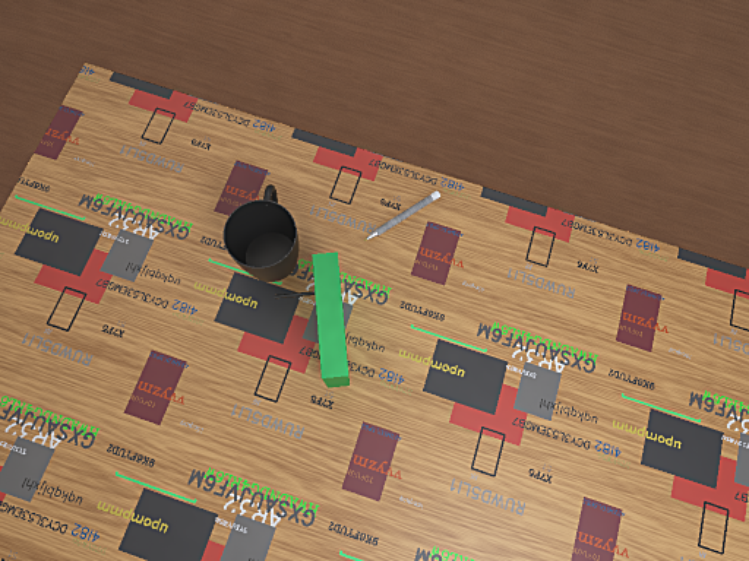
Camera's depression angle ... 74 degrees
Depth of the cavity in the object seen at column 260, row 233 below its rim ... 3.5 inches
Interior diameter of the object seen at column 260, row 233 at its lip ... 3.4 inches
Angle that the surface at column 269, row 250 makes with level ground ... 0 degrees
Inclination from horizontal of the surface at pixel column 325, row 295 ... 0 degrees
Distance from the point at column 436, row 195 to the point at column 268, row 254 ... 9.9 inches
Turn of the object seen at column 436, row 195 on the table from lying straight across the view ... 34 degrees
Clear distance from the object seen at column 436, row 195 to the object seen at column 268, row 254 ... 3.6 inches
